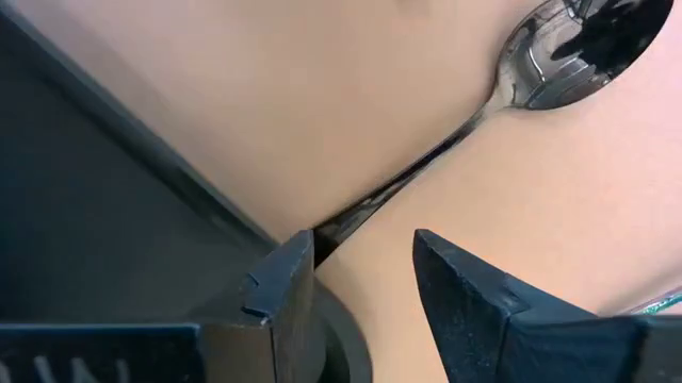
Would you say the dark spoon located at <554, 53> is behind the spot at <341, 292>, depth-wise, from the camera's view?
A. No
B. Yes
A.
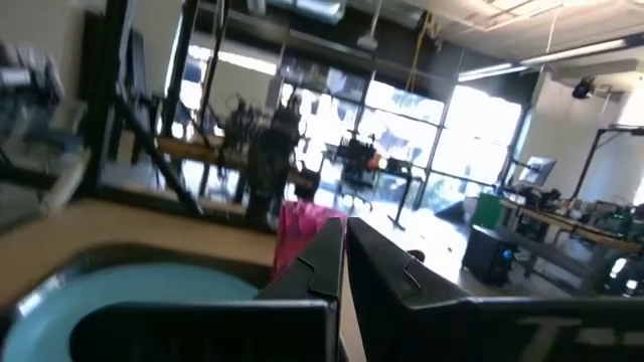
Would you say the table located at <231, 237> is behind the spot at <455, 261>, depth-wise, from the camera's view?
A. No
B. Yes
A.
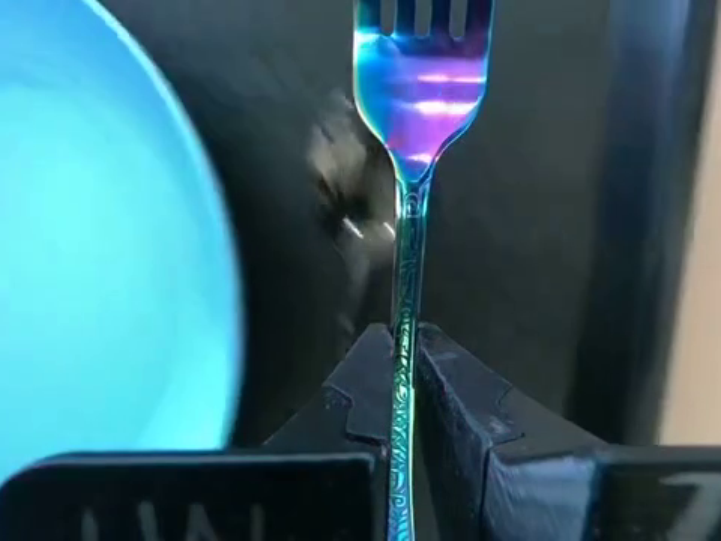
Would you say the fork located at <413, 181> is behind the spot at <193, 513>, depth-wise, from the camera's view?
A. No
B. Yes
B.
